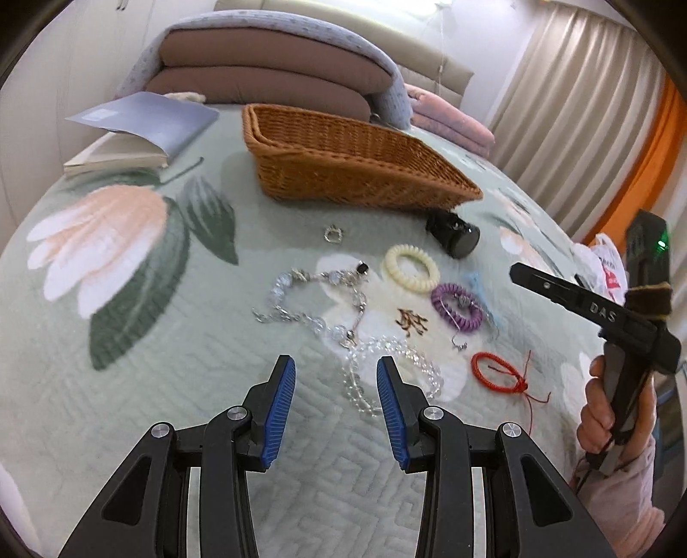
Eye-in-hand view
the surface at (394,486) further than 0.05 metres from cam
yes
